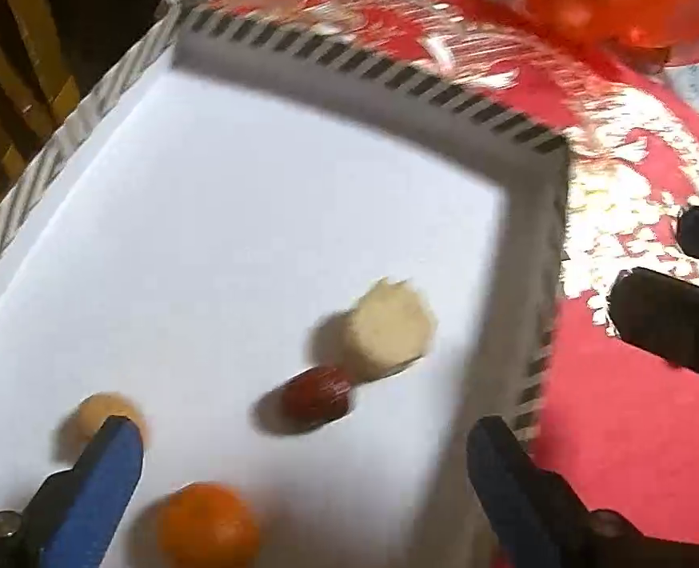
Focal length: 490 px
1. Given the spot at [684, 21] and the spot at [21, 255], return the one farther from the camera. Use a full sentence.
Comparing how far the spot at [684, 21] and the spot at [21, 255] are from the camera, the farther is the spot at [684, 21].
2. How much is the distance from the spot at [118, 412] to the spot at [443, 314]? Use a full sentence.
The actual distance between the spot at [118, 412] and the spot at [443, 314] is close to 139 millimetres.
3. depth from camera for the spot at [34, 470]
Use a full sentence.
From where the picture was taken, the spot at [34, 470] is about 155 millimetres away.
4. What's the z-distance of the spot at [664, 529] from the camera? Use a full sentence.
The camera sees the spot at [664, 529] at a depth of 188 millimetres.
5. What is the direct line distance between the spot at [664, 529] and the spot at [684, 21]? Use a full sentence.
The direct distance between the spot at [664, 529] and the spot at [684, 21] works out to 336 millimetres.
